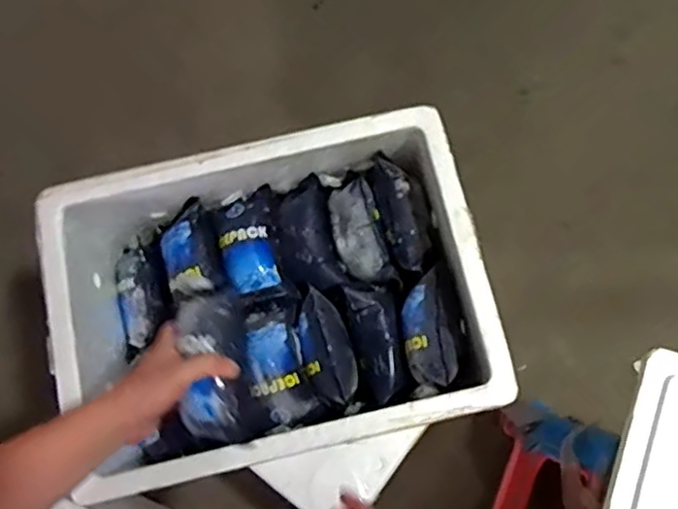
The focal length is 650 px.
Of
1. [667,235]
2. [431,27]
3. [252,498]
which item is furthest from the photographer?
[431,27]

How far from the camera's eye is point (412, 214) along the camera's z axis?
32.88 inches

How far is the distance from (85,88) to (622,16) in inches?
57.08

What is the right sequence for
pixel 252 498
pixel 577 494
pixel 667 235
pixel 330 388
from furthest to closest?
pixel 667 235 > pixel 252 498 > pixel 577 494 > pixel 330 388

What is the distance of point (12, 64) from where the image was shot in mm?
1769

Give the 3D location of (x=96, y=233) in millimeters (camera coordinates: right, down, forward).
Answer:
(-342, -29, 915)

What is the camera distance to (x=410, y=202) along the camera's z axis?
84.1 centimetres

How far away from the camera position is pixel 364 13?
169.4 centimetres

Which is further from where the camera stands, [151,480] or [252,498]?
[252,498]

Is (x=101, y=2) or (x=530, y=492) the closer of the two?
(x=530, y=492)

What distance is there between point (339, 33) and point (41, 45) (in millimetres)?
806

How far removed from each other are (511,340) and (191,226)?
779 mm

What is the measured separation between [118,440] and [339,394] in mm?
288

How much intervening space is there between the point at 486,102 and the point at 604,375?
2.291 feet

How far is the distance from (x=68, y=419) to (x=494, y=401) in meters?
0.427

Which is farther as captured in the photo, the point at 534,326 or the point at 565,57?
the point at 565,57

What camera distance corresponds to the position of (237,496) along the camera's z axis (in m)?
1.273

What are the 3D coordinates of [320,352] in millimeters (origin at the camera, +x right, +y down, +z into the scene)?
(-23, 123, 815)

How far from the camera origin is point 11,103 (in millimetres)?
1831

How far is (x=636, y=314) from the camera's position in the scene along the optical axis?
1382mm

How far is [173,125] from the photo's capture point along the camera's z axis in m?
1.874

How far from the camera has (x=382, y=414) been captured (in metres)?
0.709

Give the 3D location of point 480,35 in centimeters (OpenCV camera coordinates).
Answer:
(35.1, -54.1, 160.4)
